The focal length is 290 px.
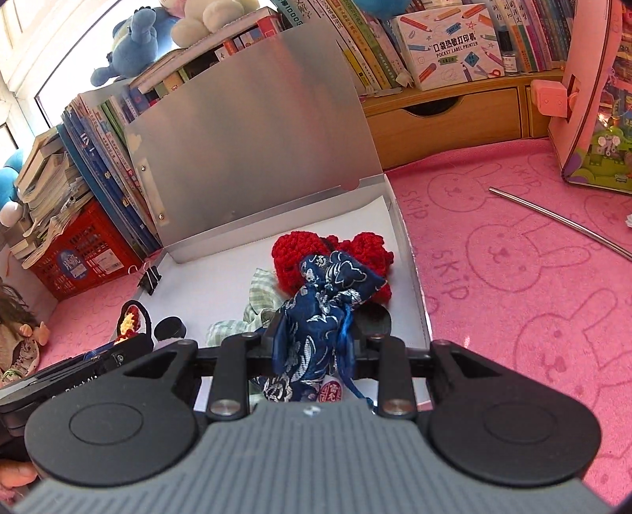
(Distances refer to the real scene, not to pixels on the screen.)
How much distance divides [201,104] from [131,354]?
0.286 m

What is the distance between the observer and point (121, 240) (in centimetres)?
41.5

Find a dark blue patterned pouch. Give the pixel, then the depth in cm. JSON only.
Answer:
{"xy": [320, 312], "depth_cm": 12.3}

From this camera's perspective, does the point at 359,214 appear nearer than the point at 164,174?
Yes

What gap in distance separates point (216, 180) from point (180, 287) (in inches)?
5.43

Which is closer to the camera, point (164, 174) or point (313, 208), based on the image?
point (313, 208)

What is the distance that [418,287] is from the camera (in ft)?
0.571

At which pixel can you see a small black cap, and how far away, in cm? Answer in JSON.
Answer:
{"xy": [170, 326], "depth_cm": 25.9}

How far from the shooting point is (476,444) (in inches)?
1.61

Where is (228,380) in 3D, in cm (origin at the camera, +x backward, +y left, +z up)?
(-6.7, 2.1, -3.2)

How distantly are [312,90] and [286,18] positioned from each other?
0.113 meters

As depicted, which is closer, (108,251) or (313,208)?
(313,208)

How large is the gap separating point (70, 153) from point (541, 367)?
0.584 metres

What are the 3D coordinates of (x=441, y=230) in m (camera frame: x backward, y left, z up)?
(-0.244, -0.115, 0.018)

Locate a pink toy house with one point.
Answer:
(593, 91)

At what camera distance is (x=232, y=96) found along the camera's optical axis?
0.982 ft

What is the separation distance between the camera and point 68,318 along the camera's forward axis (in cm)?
42.7

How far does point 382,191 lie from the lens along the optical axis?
288 mm

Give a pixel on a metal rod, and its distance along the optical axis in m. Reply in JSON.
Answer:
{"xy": [562, 220], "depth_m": 0.186}

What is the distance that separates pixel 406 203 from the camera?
11.52 inches

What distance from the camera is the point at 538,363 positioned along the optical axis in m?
0.127
